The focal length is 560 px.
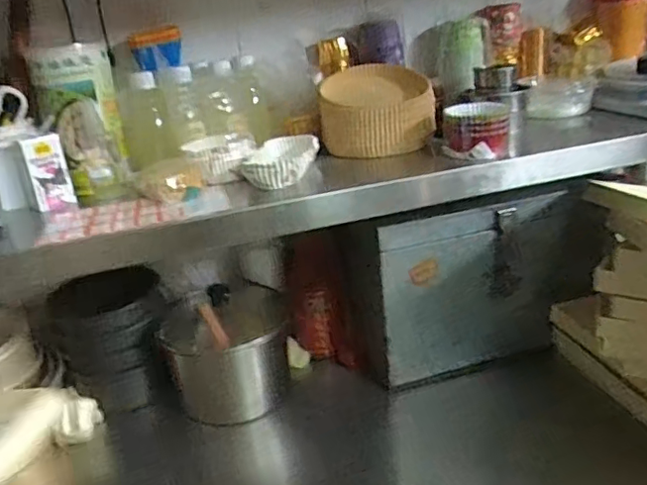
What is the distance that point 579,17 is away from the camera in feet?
2.949

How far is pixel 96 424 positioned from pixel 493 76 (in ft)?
2.408

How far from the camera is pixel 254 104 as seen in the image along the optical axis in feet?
2.669

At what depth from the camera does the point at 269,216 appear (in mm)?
860

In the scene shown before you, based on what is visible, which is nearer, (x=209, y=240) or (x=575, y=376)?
(x=575, y=376)

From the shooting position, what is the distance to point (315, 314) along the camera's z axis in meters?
0.852

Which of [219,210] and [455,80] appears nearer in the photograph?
[219,210]

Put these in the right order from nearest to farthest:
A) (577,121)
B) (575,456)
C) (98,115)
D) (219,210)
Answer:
(219,210) → (98,115) → (575,456) → (577,121)

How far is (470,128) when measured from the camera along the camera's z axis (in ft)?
2.195

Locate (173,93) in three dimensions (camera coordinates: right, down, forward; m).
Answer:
(-0.191, -0.190, 0.705)

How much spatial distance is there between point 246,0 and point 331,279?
0.449 metres

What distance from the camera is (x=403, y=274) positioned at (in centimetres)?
74.4

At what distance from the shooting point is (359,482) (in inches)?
34.65

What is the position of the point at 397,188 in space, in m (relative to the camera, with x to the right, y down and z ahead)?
(0.096, -0.071, 0.742)

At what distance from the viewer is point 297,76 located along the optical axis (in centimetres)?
78.2

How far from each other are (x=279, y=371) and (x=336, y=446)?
0.589 ft

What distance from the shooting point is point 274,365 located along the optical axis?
31.74 inches

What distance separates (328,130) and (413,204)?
0.149 metres

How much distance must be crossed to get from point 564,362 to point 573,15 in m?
0.534

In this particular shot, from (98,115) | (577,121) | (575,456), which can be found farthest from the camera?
(577,121)

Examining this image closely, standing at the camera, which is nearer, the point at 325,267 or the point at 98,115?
the point at 98,115

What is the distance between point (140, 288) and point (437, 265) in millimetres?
407

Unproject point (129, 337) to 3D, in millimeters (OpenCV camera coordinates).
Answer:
(-271, 132, 767)
